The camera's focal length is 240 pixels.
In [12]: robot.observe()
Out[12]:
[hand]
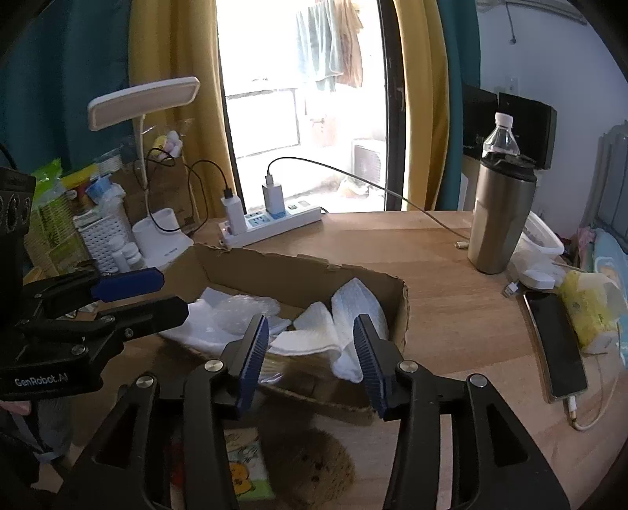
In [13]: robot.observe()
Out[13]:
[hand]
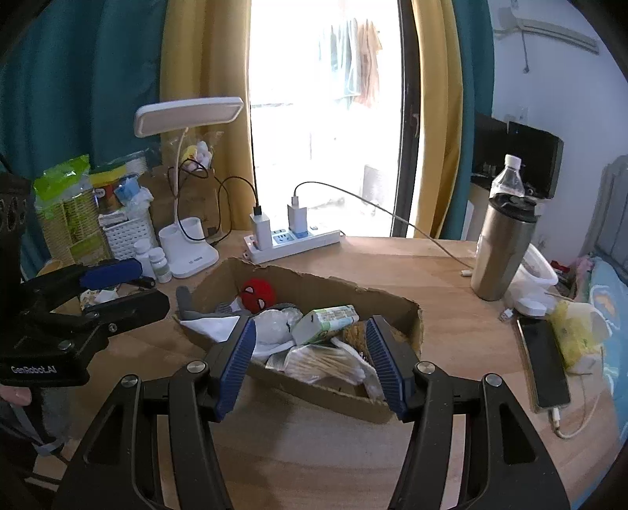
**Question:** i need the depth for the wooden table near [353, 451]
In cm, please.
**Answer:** About 17.0 cm from the camera.

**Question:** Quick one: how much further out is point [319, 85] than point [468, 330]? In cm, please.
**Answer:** My estimate is 108.0 cm.

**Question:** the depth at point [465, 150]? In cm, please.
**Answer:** Roughly 82.0 cm.

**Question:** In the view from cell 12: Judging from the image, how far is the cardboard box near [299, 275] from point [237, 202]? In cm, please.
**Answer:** It's about 18.8 cm.

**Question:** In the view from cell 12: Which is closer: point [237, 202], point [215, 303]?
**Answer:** Point [215, 303] is the nearer one.

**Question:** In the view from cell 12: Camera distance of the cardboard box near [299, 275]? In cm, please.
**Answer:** 25.4 cm or so.

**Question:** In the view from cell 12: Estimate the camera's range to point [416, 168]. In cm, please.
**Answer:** Depth: 85.1 cm.

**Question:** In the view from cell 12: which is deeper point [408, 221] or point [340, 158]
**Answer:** Point [340, 158].

